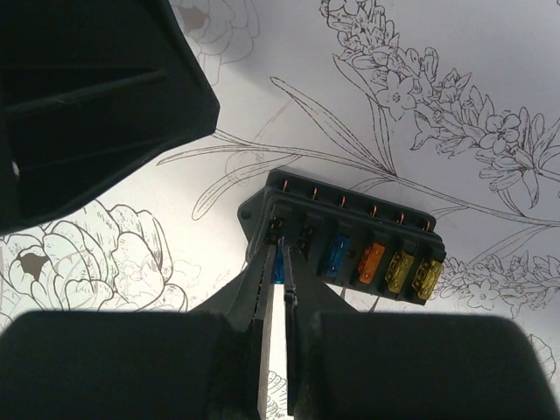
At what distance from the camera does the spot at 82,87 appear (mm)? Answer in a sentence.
The camera is separated from the spot at 82,87 by 76 mm.
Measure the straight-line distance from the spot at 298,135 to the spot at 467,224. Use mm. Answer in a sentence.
The 3D distance between the spot at 298,135 and the spot at 467,224 comes to 110 mm.
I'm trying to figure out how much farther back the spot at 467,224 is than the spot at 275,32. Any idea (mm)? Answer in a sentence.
From the viewpoint, the spot at 467,224 is farther than the spot at 275,32 by approximately 31 mm.
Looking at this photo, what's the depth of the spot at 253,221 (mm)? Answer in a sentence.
The distance between the camera and the spot at 253,221 comes out to 181 mm.
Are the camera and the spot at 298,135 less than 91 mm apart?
no
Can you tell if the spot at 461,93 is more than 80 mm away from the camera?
yes
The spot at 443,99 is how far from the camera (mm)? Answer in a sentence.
Along the camera's viewing axis, the spot at 443,99 is 177 mm out.
